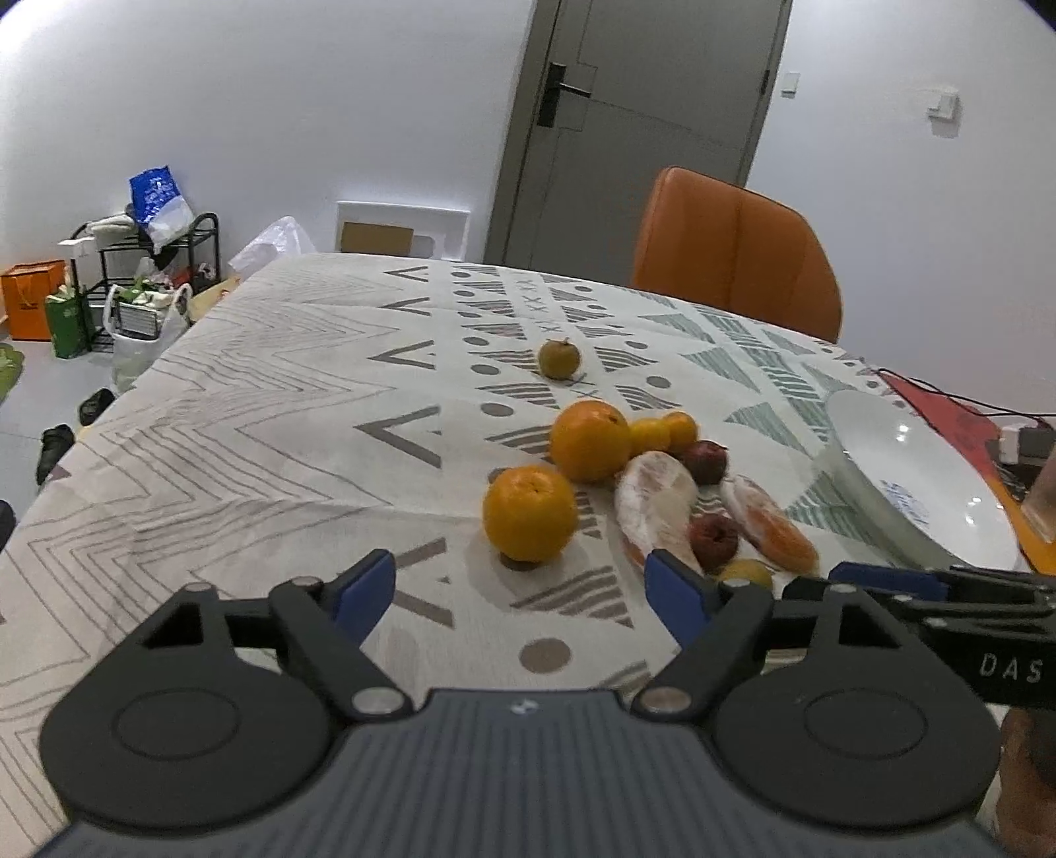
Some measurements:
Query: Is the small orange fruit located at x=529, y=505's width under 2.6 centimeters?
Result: No
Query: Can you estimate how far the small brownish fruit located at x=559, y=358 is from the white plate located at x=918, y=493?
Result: 31.1 centimeters
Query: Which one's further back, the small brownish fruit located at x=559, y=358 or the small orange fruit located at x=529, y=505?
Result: The small brownish fruit
